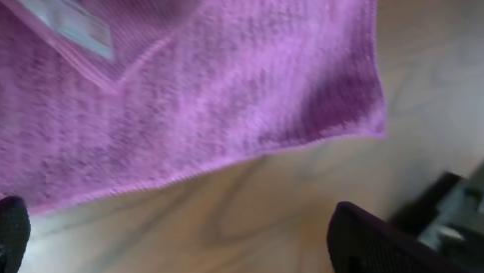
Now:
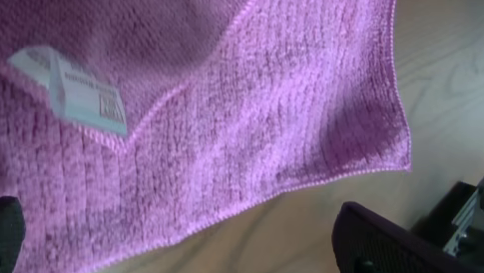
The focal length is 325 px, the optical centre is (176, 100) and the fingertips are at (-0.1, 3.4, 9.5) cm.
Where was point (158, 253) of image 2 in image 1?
[144, 197]
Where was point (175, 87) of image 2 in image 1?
[162, 38]
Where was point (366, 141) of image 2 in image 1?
[344, 110]
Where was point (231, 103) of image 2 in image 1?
[214, 60]
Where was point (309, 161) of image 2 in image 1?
[291, 128]
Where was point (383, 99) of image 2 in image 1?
[363, 73]
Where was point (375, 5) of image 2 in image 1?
out of view
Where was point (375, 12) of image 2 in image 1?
out of view
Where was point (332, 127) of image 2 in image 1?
[315, 99]
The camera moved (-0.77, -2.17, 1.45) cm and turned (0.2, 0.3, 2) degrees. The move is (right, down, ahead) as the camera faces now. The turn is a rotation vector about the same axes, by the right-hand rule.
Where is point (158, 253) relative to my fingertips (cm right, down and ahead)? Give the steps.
Match in image 1: (144, 197)
Lens distortion: small
Without the rotation = (144, 197) rotated by (-0.2, -0.3, -2) degrees = (146, 199)
Shift in y = 199 − 253 = -54 px
Pixels from centre = 199 − 100 = 99 px
Depth = (focal length × move down − pixels from centre × move ahead) ÷ shift = (325 × (-2.17) − 99 × 1.45) ÷ (-54) = (-705.25 − 143.55) ÷ (-54) = -848.8 ÷ (-54) = 15.7 cm
Right of the camera = (x − centre x) × depth ÷ focal length = (158 − 176) × 15.7 ÷ 325 = -0.9 cm
Down from the camera = (y − centre y) × depth ÷ focal length = (253 − 100) × 15.7 ÷ 325 = 7.4 cm
Offset = (right, down, depth) − fingertips = (-0.9, 7.4, 15.7) − (-0.1, 3.4, 9.5) = (-0.8, 4.0, 6.2) cm
Would closing now pinch that exact spot? no
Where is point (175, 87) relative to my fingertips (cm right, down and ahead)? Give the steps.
Match in image 1: (162, 38)
Lens distortion: small
Without the rotation = (162, 38) rotated by (-0.2, -0.3, -2) degrees = (158, 40)
Shift in y = 40 − 87 = -47 px
Pixels from centre = 40 − 100 = -60 px
Depth = (focal length × move down − pixels from centre × move ahead) ÷ shift = (325 × (-2.17) − (-60) × 1.45) ÷ (-47) = (-705.25 − (-87)) ÷ (-47) = -618.25 ÷ (-47) = 13.2 cm
Right of the camera = (x − centre x) × depth ÷ focal length = (175 − 176) × 13.2 ÷ 325 = 0.0 cm
Down from the camera = (y − centre y) × depth ÷ focal length = (87 − 100) × 13.2 ÷ 325 = -0.5 cm
Offset = (right, down, depth) − fingertips = (0.0, -0.5, 13.2) − (-0.1, 3.4, 9.5) = (0.1, -3.9, 3.7) cm
Would closing now pinch that exact spot? no
